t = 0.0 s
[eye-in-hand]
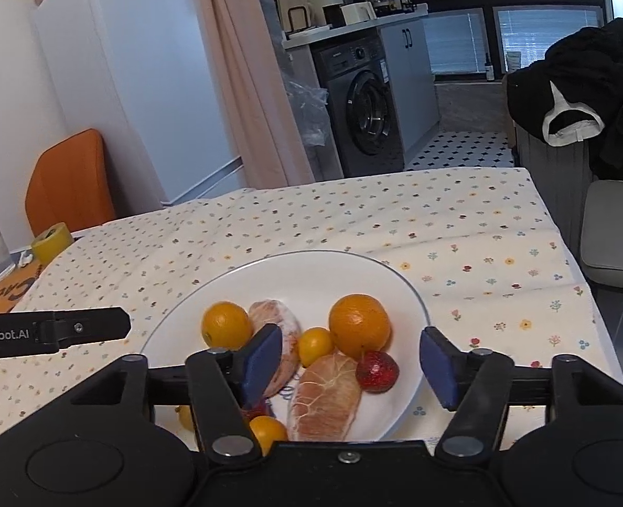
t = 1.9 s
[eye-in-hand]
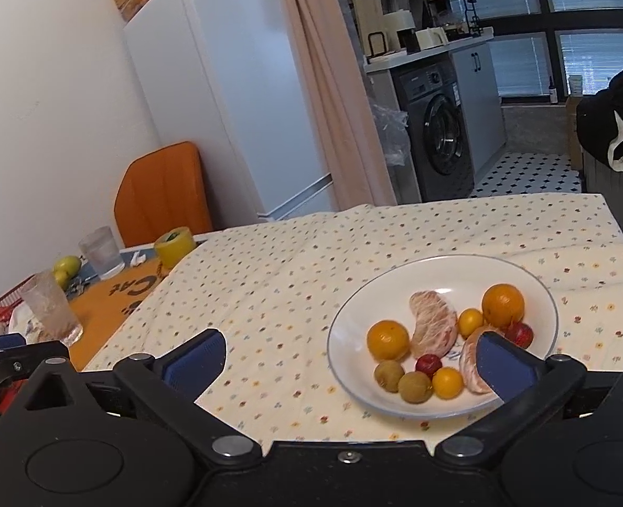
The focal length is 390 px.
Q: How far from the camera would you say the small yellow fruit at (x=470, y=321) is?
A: 332 mm
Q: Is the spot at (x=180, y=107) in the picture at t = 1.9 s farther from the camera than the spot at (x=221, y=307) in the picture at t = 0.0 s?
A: Yes
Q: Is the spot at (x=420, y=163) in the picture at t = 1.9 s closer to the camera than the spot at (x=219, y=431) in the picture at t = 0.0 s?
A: No
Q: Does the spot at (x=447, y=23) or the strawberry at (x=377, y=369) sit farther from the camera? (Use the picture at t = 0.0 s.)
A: The spot at (x=447, y=23)
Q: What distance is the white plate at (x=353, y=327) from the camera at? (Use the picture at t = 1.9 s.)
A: 379 mm
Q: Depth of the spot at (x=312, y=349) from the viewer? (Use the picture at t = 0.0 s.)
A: 253 mm
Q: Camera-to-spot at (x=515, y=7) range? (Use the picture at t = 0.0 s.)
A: 1902 mm
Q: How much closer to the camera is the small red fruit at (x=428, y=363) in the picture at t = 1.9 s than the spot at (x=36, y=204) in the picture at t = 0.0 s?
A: 864 mm
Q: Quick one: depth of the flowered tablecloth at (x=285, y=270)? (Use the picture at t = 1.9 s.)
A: 561 mm
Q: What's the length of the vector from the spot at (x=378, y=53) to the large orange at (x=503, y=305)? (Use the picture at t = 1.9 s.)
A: 1692 mm
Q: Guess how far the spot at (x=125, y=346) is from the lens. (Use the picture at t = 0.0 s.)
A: 346 mm
